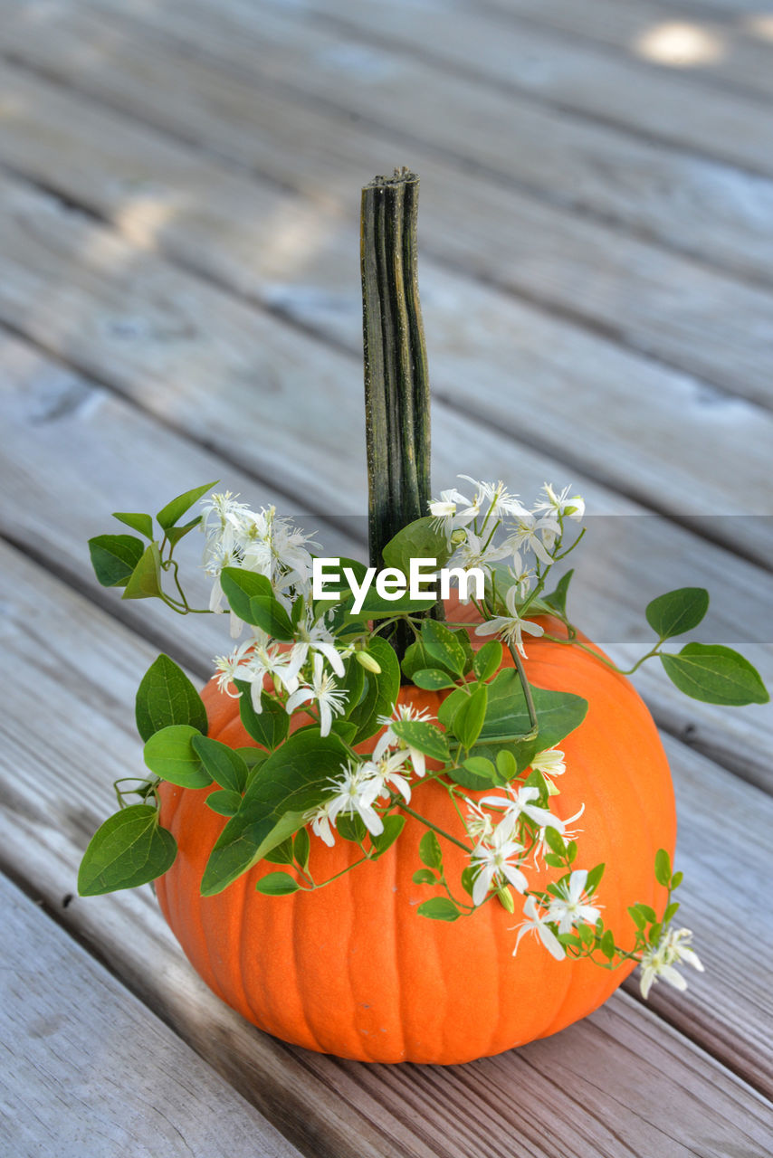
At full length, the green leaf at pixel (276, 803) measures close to 7 centimetres.
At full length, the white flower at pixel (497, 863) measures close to 3 centimetres.
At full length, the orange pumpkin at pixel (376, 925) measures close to 18 centimetres.
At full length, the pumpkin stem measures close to 17 centimetres.
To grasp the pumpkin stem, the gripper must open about 2 centimetres.
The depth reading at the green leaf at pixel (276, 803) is 62 centimetres.
